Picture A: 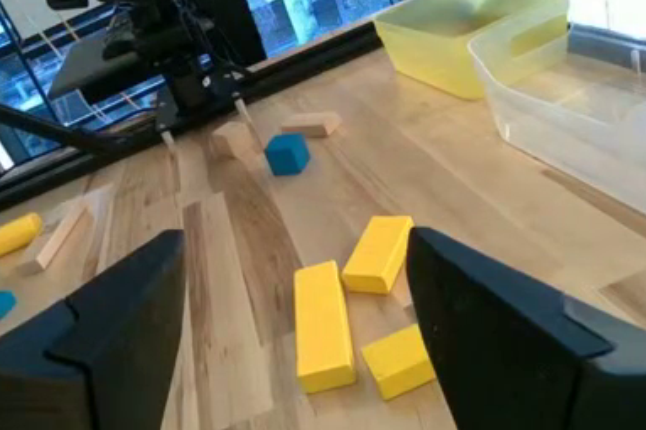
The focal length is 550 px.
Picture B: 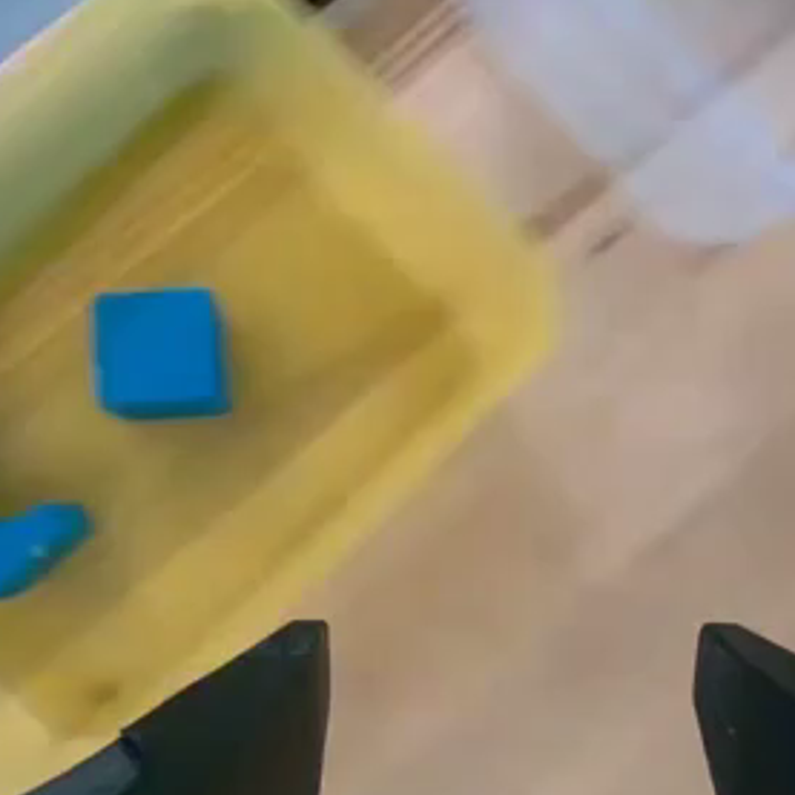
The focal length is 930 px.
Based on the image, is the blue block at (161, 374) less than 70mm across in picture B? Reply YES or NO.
YES
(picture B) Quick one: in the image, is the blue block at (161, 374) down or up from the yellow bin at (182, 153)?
down
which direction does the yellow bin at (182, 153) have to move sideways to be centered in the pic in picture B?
right
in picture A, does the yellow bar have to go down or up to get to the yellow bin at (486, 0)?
up
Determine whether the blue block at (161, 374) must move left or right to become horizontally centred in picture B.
right
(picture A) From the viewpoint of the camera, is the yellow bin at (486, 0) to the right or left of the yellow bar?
right
